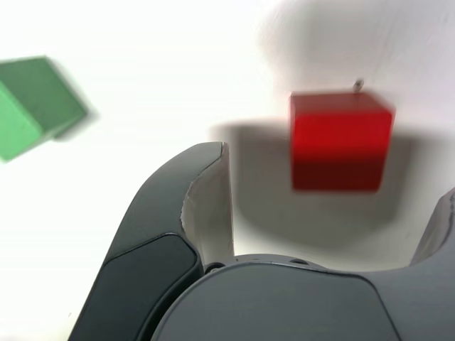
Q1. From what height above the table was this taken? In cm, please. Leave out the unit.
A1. 15.9

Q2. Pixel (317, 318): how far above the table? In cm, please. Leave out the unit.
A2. 12.5

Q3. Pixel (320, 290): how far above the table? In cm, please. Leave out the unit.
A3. 11.9

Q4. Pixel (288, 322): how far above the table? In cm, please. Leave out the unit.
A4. 12.6

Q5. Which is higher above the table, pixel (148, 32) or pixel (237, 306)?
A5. pixel (237, 306)

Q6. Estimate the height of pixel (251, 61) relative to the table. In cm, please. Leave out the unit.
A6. 0.0

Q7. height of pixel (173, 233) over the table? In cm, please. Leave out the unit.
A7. 10.4

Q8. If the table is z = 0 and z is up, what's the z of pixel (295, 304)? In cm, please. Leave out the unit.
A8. 12.3

